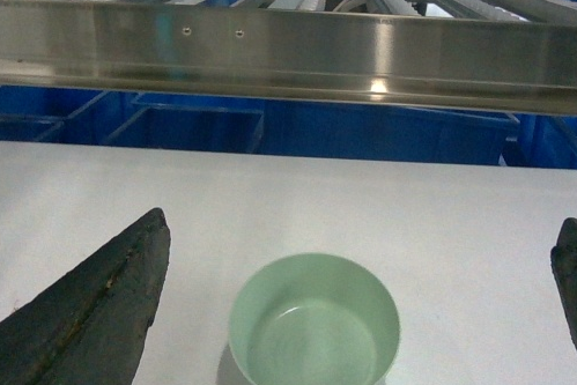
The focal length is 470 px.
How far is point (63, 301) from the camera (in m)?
0.07
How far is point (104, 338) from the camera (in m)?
0.07
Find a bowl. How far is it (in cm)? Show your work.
Pixel: (313, 321)
Opposite edges: (229, 321), (399, 321)
Size in pixels = 399 - 229 = 170 px
Physical size ~ 12.2 cm
Distance from the camera = focal length * physical size / size in pixels = 470 * 12.2 / 170 = 33.7 cm
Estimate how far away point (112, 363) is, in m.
0.08
